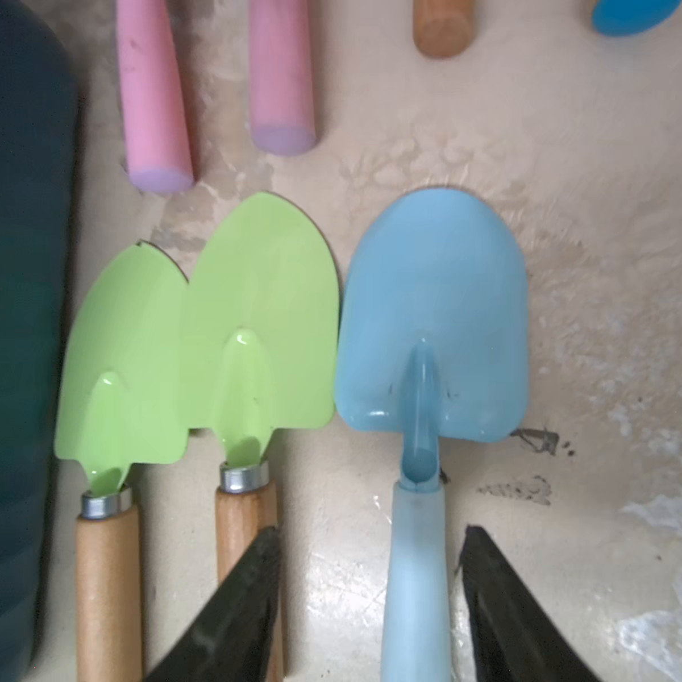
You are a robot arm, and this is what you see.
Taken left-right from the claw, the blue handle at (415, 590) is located 1.3 centimetres to the right.
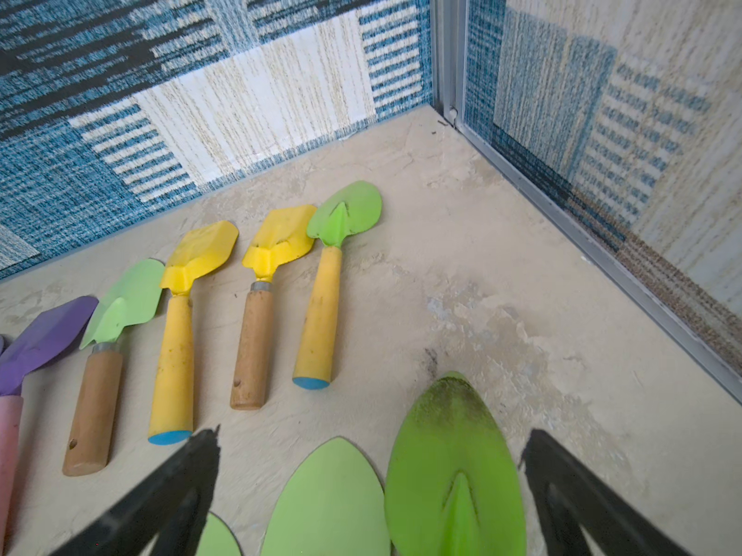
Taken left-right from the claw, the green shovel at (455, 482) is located 4.1 centimetres to the right.
